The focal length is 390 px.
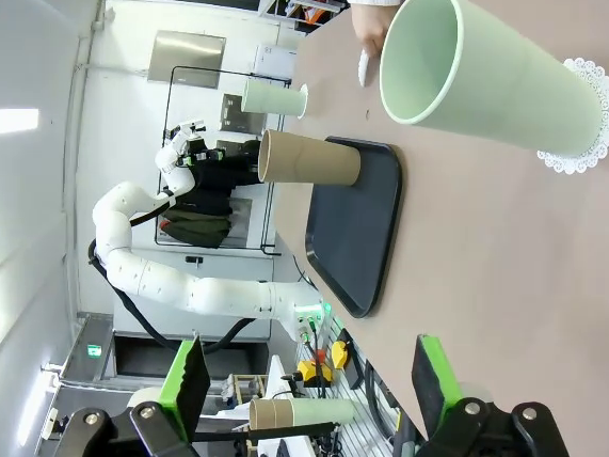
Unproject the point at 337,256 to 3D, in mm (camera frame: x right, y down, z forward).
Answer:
(60, 51, 698)

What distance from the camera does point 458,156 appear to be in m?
0.40

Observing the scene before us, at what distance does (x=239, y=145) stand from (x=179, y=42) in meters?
1.38

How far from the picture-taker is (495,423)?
8.7 cm

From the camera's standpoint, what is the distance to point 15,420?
229.9 cm

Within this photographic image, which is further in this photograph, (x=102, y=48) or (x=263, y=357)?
(x=263, y=357)

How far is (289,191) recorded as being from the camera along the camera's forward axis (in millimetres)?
1063

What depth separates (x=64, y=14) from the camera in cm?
256.7

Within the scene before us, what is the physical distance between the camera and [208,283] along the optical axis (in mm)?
1002

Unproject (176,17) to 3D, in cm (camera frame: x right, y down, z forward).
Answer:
(-140.6, -234.1, 369.3)

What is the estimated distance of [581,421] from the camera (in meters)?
0.21

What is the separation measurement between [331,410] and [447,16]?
873mm

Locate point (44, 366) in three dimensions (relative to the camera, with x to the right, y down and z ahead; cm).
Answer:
(-260.4, 136.6, 308.2)

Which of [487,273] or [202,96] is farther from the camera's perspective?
[202,96]

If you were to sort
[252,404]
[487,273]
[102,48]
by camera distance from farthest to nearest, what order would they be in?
[102,48] > [252,404] > [487,273]

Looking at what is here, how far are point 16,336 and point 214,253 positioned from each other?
246.5cm

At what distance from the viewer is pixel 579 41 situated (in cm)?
23.5

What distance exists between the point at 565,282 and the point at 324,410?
0.74m

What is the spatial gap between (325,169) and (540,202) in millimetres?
371

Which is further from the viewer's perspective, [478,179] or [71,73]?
[71,73]

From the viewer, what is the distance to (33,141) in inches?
102.77

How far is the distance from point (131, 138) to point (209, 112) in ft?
3.00

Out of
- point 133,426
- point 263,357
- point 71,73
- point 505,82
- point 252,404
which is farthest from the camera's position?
point 263,357
